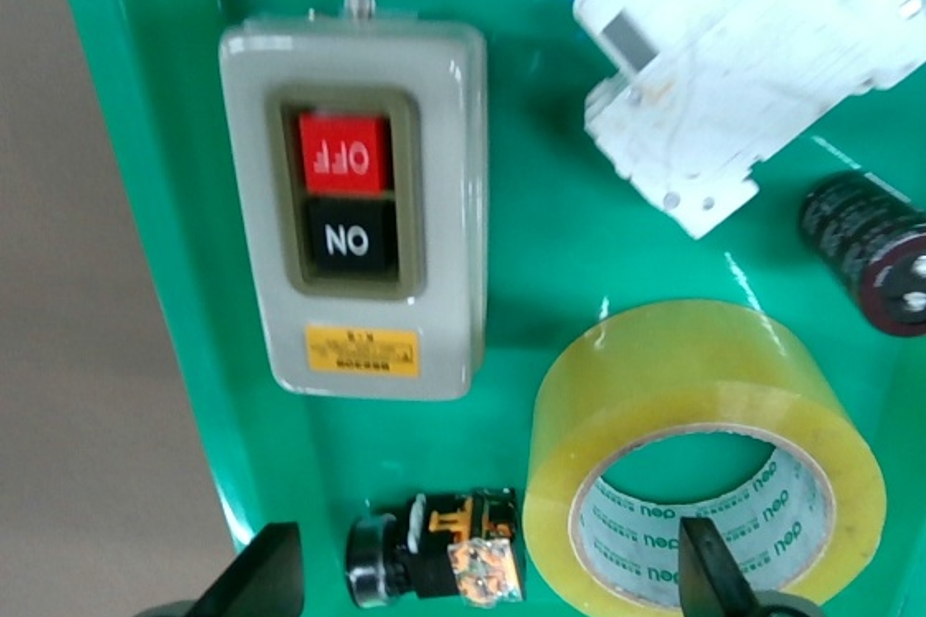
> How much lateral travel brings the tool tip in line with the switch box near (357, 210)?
0.032 m to the left
